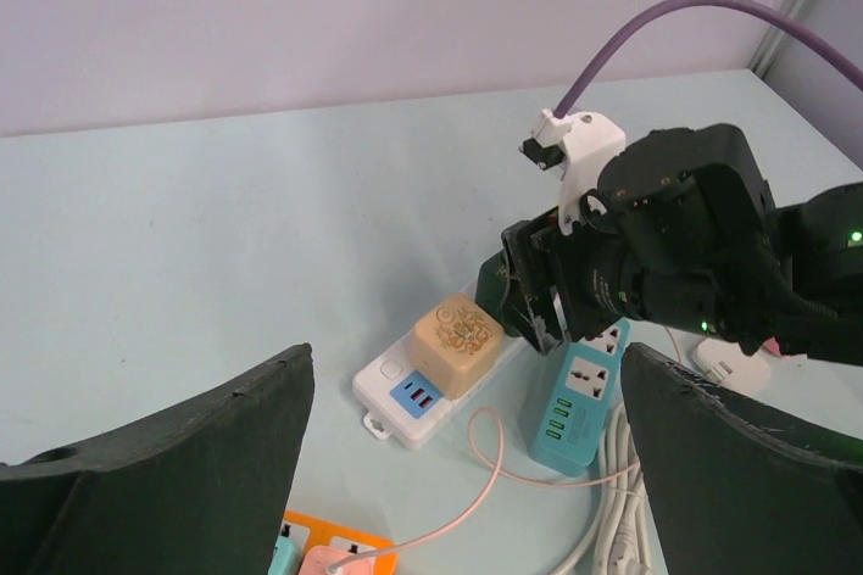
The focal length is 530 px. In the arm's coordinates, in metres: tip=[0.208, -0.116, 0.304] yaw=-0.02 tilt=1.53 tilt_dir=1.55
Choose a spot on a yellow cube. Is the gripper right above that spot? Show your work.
Yellow cube: pixel (455, 335)
Where the gripper would land: (425, 565)
Offset right in the picture ≈ 0.012 m
Offset up in the picture ≈ 0.144 m
Picture right, in the arm's axes = (cos(yaw), sin(yaw)) = (cos(-0.02), sin(-0.02)) = (1.000, -0.020)
Picture up, in the arm's axes = (-sin(yaw), cos(yaw)) = (0.020, 1.000)
Move = offset right × picture right + offset up × picture up = 0.012 × (1.000, -0.020) + 0.144 × (0.020, 1.000) = (0.015, 0.144) m
Target = tip + move = (0.208, -0.116) + (0.015, 0.144) = (0.223, 0.028) m
Distance to move = √(0.015² + 0.144²) = 0.145 m
Lined up (within 0.02 m)? 0.145 ≥ 0.02, so no
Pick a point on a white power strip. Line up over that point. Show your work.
White power strip: pixel (390, 420)
Where the gripper would land: (425, 565)
Offset right in the picture ≈ -0.034 m
Offset up in the picture ≈ 0.098 m
Picture right, in the arm's axes = (cos(yaw), sin(yaw)) = (cos(-0.02), sin(-0.02)) = (1.000, -0.020)
Picture up, in the arm's axes = (-sin(yaw), cos(yaw)) = (0.020, 1.000)
Move = offset right × picture right + offset up × picture up = -0.034 × (1.000, -0.020) + 0.098 × (0.020, 1.000) = (-0.032, 0.099) m
Target = tip + move = (0.208, -0.116) + (-0.032, 0.099) = (0.176, -0.017) m
Distance to move = √((-0.032)² + 0.099²) = 0.104 m
Lined up already (within 0.02 m)? 0.104 ≥ 0.02, so no
